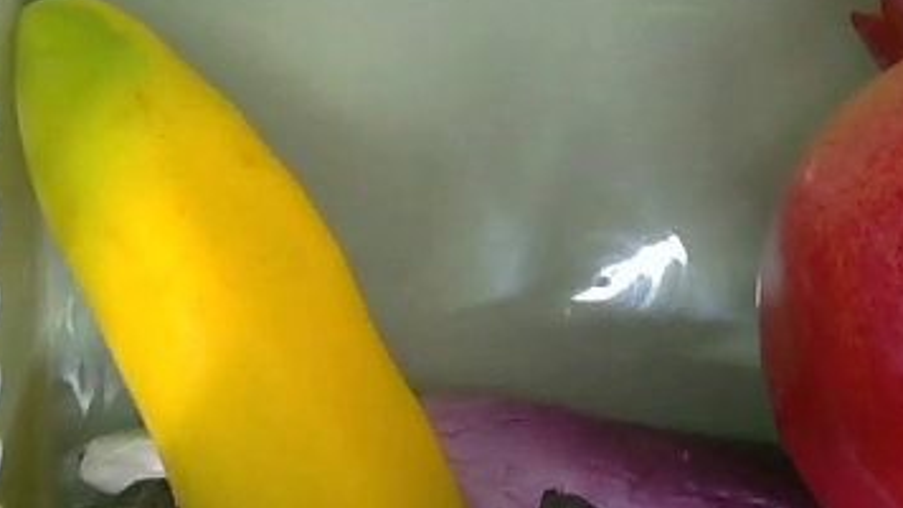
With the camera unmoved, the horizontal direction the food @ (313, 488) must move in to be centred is right.
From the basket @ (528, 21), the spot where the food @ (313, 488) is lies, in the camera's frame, 3.1 centimeters to the left, 6.7 centimeters down and 1.4 centimeters back.
